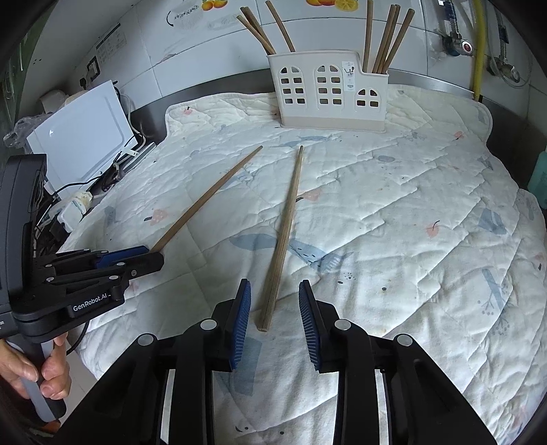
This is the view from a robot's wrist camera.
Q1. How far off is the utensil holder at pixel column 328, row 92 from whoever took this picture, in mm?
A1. Around 272 mm.

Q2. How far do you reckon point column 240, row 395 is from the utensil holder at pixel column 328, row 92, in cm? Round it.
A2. About 38 cm.

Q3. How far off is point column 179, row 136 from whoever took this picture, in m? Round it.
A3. About 0.44 m from the camera.

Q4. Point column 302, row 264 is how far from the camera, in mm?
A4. It's 154 mm away.

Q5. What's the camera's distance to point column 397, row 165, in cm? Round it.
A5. Close to 22 cm.

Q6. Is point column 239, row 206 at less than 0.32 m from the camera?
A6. Yes

